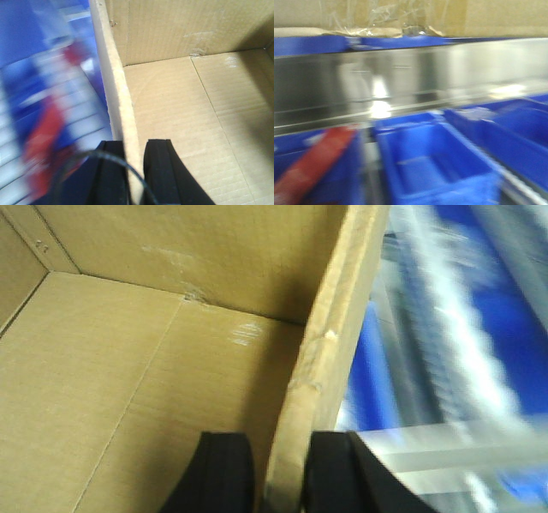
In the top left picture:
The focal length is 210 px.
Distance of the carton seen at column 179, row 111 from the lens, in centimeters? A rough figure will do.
about 32 centimeters
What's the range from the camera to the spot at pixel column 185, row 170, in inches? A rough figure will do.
about 3 inches
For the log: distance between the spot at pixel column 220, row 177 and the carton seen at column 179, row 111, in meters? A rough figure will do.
about 0.10 meters
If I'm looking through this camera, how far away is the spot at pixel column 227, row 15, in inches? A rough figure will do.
about 12 inches
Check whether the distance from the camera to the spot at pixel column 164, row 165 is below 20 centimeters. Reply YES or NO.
YES
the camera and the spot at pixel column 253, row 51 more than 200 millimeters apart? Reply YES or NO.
YES
